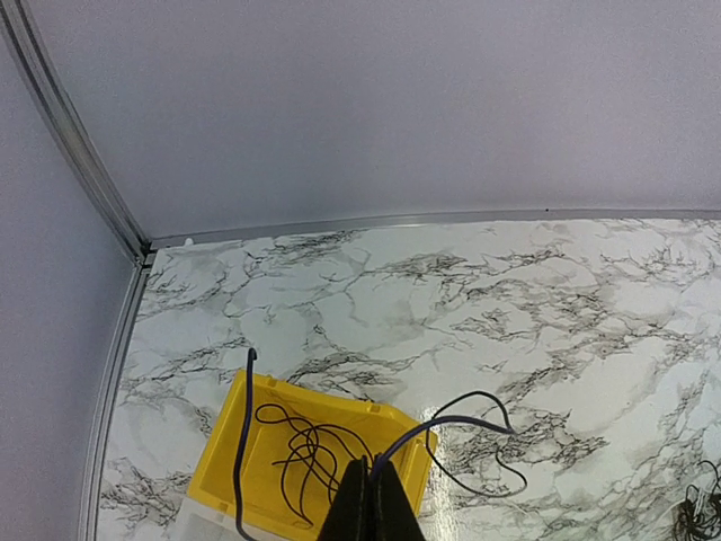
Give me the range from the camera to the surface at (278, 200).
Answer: Roughly 19.5 inches
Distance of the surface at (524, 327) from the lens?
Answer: Roughly 16.1 inches
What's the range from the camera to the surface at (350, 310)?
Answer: Roughly 17.1 inches
